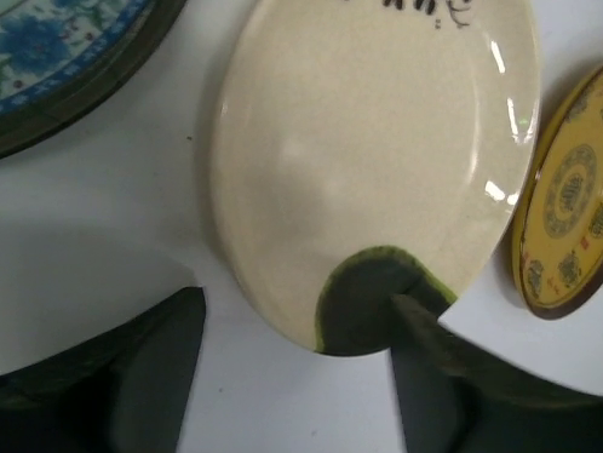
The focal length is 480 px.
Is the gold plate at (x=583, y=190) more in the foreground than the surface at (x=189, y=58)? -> no
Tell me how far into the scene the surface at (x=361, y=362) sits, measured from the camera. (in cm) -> Close to 20.9 cm.
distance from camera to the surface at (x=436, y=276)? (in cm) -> It's about 20.9 cm away.
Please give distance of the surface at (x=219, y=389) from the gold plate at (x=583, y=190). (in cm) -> The distance is about 24.0 cm.
